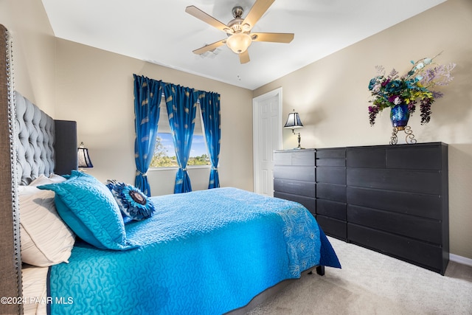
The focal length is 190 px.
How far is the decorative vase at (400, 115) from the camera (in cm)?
217.4
